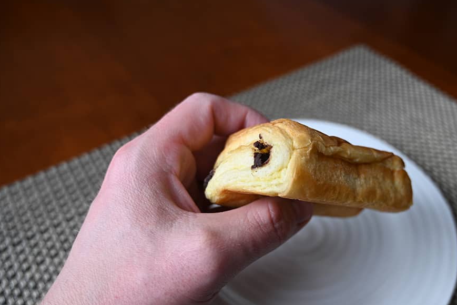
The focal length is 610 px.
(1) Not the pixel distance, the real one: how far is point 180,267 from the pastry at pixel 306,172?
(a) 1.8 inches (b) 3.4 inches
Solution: (b)
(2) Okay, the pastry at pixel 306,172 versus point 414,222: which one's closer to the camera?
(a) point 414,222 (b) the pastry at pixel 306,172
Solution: (b)
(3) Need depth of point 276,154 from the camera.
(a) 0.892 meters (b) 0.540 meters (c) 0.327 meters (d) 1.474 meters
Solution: (c)
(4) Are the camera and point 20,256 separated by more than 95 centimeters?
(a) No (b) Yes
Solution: (a)
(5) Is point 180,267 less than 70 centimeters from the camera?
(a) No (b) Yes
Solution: (b)
